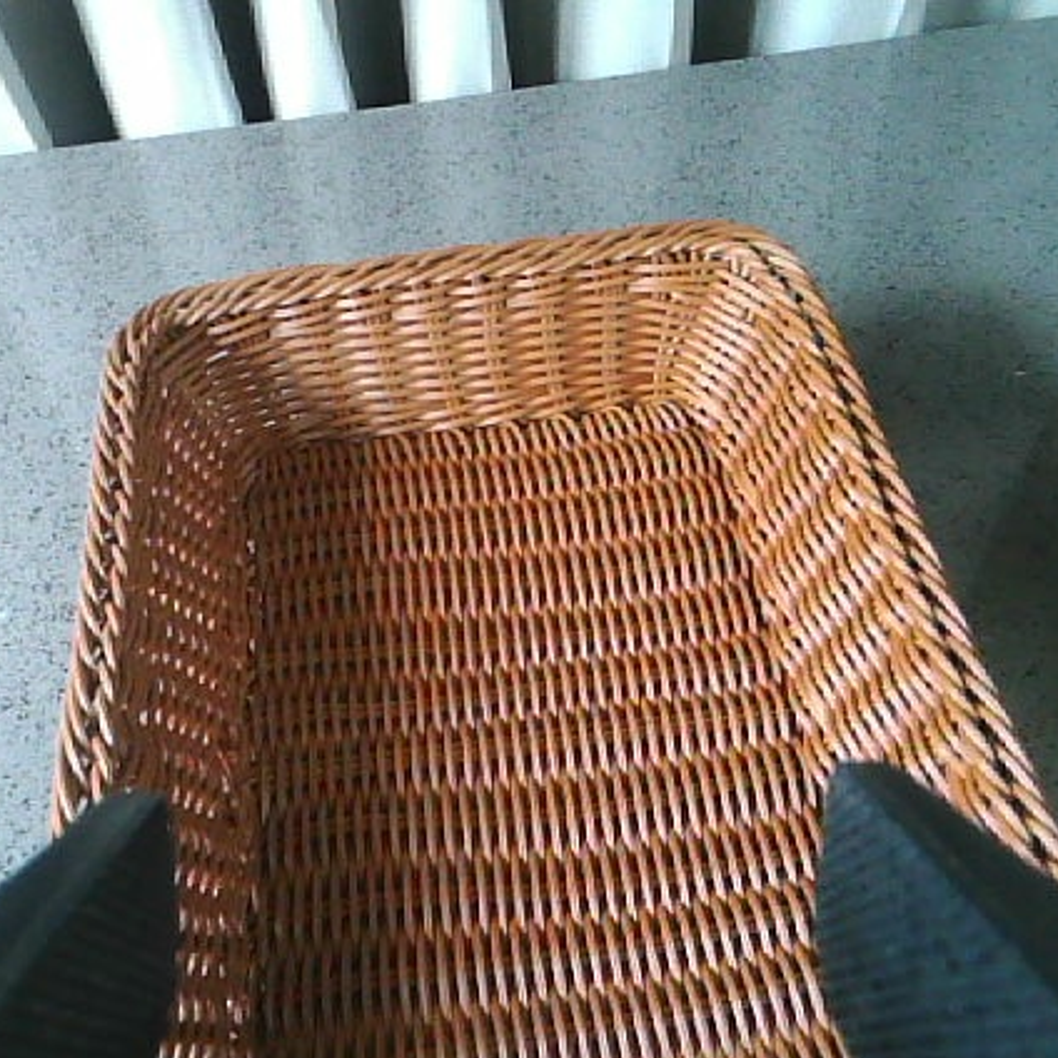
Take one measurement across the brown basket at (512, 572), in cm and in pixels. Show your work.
Physical span ≈ 24.5 cm
Edges: (64, 715), (995, 705)
Span in pixels = √((995 − 64)² + (715 − 705)²) = 931 px
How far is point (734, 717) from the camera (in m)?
0.380
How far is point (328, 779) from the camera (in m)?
0.374
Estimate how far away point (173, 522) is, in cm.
39.9
